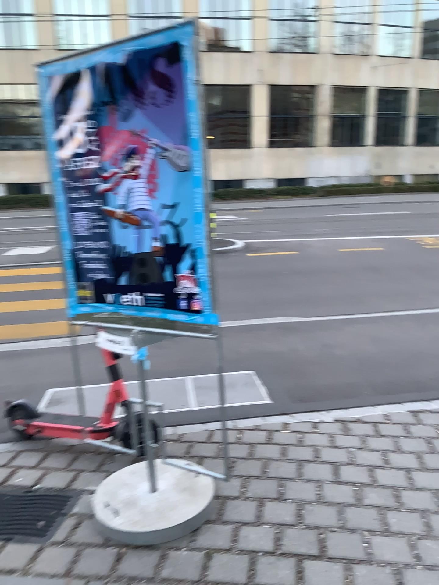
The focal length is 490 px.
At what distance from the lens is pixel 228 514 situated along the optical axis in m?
2.39

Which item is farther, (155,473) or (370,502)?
(155,473)

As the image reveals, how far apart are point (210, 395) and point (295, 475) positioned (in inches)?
51.4

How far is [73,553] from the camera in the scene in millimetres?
2215

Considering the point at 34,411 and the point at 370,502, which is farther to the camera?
the point at 34,411

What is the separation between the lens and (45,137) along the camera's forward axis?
239 centimetres

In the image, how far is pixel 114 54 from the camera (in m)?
2.09

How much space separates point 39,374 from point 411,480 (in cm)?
300

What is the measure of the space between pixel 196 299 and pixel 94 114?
96cm

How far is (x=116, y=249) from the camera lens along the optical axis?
2.30 meters

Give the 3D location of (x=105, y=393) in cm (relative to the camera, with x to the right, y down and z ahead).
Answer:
(-93, 88, 400)

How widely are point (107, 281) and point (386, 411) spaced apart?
89.2 inches

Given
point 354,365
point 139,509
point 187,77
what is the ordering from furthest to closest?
point 354,365, point 139,509, point 187,77

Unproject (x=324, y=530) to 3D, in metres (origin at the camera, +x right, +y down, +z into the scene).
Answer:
(0.49, 1.14, 2.26)

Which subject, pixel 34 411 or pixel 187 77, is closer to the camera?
pixel 187 77

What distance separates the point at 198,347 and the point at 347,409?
1.59 metres

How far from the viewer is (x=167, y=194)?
2.08m

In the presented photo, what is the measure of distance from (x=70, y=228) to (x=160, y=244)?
0.55m

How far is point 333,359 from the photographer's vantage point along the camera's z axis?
4.54 m

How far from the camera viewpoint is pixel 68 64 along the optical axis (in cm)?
222

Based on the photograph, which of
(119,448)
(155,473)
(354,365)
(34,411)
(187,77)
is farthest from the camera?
(354,365)

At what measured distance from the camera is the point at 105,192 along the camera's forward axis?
2.25 metres

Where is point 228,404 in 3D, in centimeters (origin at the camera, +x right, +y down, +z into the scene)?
(8, 90, 369)
